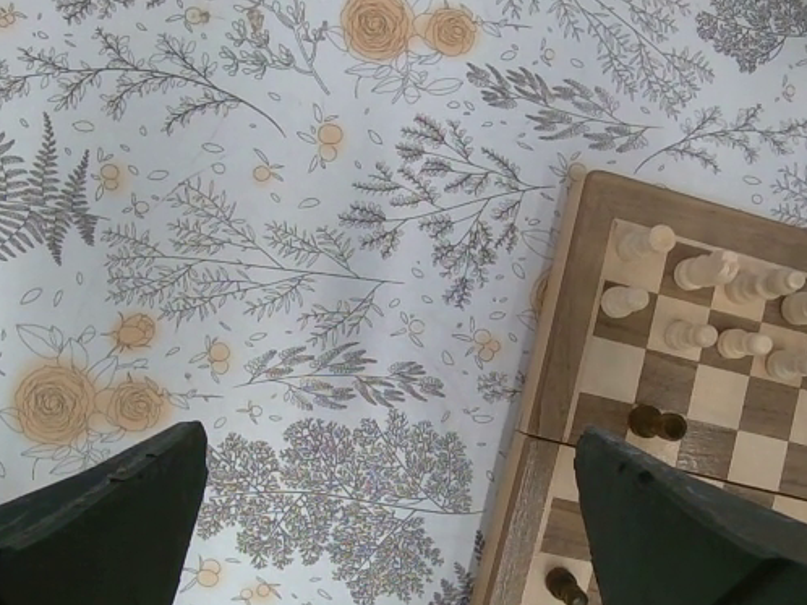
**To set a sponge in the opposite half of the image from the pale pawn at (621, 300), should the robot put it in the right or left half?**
left

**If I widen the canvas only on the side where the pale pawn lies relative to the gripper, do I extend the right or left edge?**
right

